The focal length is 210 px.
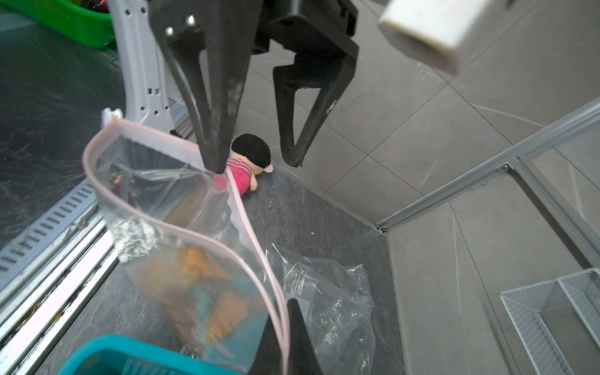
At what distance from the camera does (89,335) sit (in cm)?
30.2

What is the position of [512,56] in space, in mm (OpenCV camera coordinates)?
(481, -262, 451)

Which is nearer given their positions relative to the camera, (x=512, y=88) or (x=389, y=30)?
(x=389, y=30)

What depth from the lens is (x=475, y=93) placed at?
50.7 centimetres

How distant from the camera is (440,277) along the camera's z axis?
601mm

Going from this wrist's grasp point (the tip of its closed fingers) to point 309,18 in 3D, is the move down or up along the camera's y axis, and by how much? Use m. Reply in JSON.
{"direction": "up", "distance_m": 0.134}

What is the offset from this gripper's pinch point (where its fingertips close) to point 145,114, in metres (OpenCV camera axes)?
(-0.226, -0.157, 0.233)

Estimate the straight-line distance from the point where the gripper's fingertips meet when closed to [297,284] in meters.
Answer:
0.399

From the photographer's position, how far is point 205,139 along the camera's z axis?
111 millimetres

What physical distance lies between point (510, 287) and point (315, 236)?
44.7cm

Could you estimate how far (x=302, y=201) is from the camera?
65.8cm

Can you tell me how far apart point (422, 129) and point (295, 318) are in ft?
2.163

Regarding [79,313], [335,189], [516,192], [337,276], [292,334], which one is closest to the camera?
[292,334]

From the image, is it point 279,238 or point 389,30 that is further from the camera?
point 279,238

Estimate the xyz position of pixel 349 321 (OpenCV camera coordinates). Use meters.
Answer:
(0.127, 0.260, 0.439)

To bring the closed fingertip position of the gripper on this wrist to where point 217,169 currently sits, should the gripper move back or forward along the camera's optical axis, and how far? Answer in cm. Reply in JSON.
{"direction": "forward", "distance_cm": 2.2}

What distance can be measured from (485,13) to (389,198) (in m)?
0.780

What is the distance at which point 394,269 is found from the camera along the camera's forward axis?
2.385ft

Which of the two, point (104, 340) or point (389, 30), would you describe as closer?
point (389, 30)

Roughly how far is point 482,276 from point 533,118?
0.384m

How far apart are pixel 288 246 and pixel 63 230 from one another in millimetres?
429

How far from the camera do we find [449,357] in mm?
500

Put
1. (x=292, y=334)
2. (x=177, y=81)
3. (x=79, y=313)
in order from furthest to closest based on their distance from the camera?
(x=79, y=313) > (x=177, y=81) > (x=292, y=334)

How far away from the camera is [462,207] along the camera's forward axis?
64.3 cm

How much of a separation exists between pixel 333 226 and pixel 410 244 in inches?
11.69

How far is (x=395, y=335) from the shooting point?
57.6 cm

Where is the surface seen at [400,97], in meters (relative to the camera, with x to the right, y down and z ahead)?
(0.291, -0.219, 0.547)
